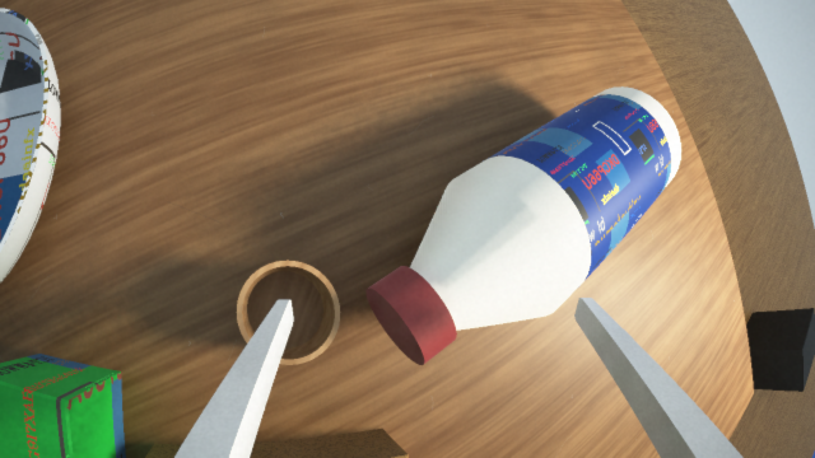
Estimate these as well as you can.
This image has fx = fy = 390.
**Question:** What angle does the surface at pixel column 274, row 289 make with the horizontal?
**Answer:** roughly 0 degrees

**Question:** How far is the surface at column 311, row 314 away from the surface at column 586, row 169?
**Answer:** roughly 10.9 cm

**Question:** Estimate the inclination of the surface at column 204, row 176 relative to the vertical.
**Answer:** roughly 90 degrees

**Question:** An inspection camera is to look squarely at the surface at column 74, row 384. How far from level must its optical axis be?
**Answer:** roughly 0 degrees

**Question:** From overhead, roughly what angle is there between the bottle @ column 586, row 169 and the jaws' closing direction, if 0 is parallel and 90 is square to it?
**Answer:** roughly 34 degrees

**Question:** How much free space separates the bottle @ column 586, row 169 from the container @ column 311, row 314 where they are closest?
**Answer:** roughly 1.0 cm

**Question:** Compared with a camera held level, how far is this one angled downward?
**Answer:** roughly 67 degrees

